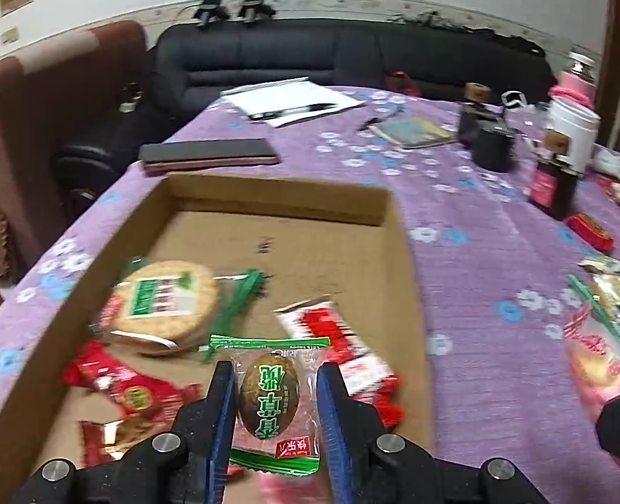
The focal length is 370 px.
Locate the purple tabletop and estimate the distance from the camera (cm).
(491, 233), 33 centimetres

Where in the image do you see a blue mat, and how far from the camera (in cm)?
I can't answer that: there isn't a blue mat in the photo.

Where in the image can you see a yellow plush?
I can't see the yellow plush here.

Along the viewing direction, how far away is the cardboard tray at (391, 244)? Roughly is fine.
~28 centimetres

